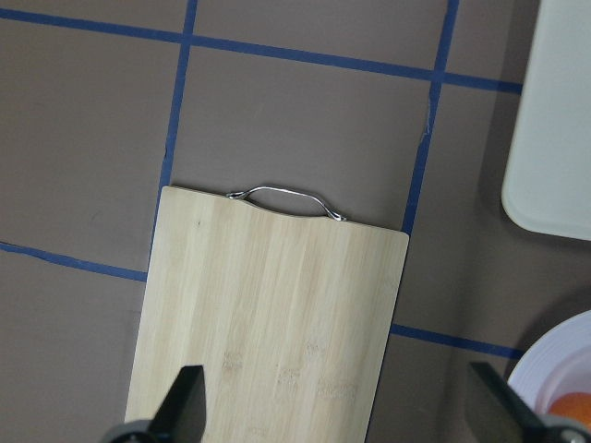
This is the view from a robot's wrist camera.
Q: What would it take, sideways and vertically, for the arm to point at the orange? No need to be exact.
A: Slide 22 cm to the right and 12 cm down.
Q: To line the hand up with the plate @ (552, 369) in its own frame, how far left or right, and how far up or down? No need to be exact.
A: The sideways and vertical offset from the gripper's axis to the plate @ (552, 369) is 21 cm to the right and 9 cm down.
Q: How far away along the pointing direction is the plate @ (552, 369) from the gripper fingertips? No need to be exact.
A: About 20 cm, forward only.
